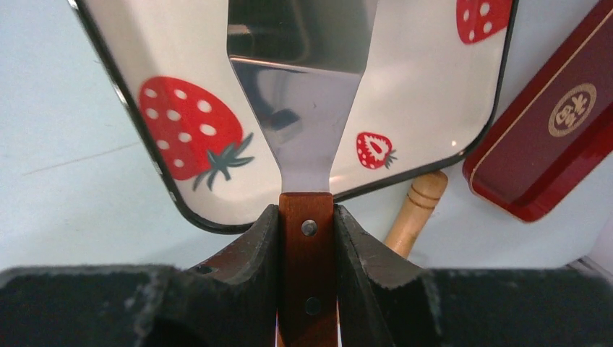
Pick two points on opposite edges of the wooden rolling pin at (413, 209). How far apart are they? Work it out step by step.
Actual size ≈ 2.6 cm
Edges: (403, 204), (428, 217)
Size in the image = √((428 - 403)² + (217 - 204)²) = 28 px
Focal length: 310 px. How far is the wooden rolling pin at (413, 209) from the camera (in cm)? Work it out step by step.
Depth = focal length × actual size / size in the image = 310 × 2.6 / 28 = 28.8 cm
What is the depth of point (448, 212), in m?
0.343
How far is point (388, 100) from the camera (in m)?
0.242
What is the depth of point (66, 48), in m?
0.167
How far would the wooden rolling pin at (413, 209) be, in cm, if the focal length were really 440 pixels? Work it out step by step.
Depth = focal length × actual size / size in the image = 440 × 2.6 / 28 = 40.9 cm
